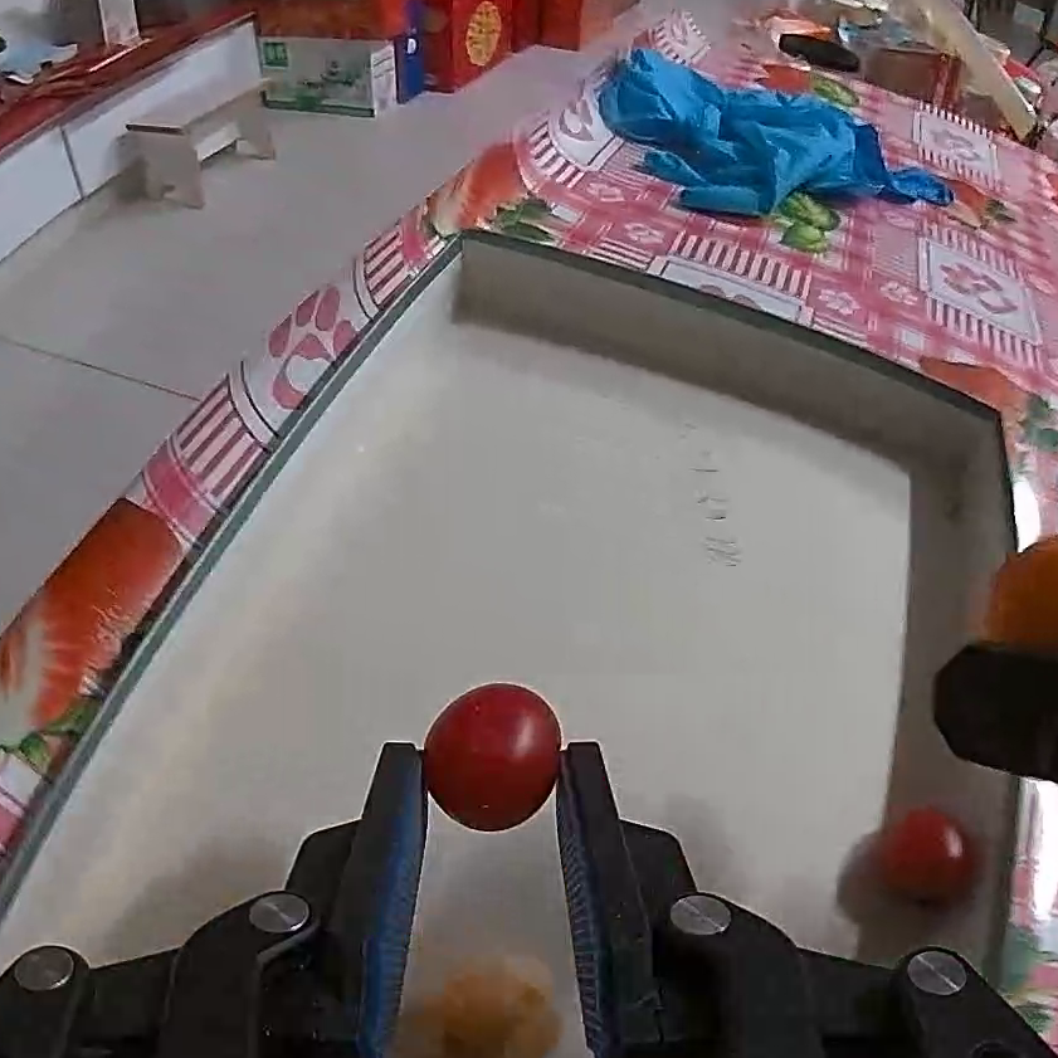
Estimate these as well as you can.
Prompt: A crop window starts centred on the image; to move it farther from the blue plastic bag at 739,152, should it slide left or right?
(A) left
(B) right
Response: (A)

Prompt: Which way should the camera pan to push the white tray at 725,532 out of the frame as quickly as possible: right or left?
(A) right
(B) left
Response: (B)

